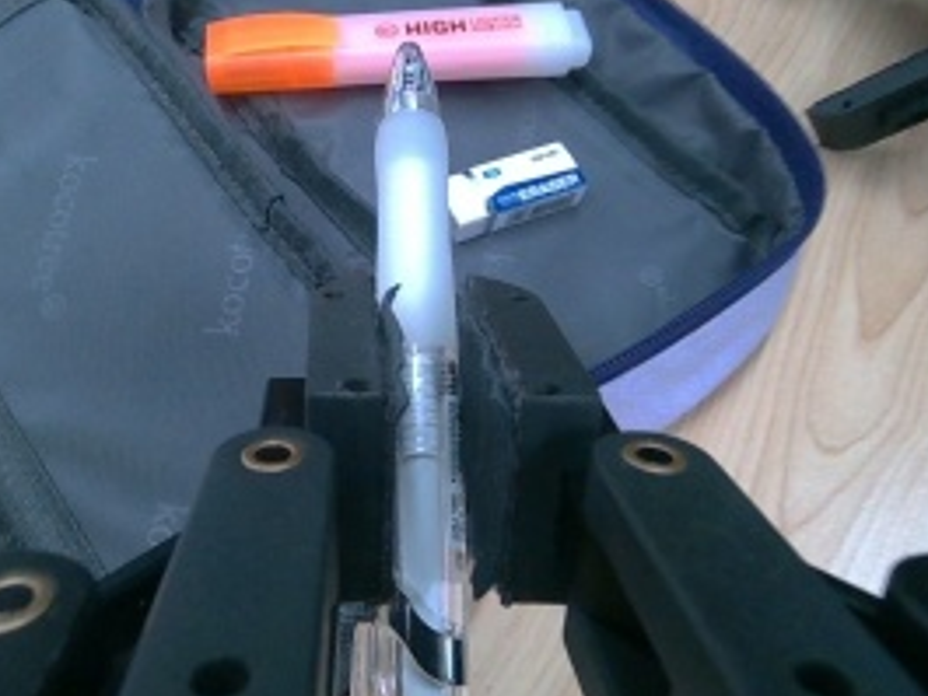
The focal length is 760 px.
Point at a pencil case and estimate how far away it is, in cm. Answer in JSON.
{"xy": [89, 222], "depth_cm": 19.3}
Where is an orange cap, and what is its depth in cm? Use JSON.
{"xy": [271, 50], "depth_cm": 23.2}
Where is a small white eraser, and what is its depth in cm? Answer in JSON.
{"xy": [527, 187], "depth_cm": 22.2}
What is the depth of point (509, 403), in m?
0.08
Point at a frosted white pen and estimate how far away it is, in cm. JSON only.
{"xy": [414, 246], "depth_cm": 11.2}
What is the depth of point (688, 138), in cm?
24.2
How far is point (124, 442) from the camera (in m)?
0.18
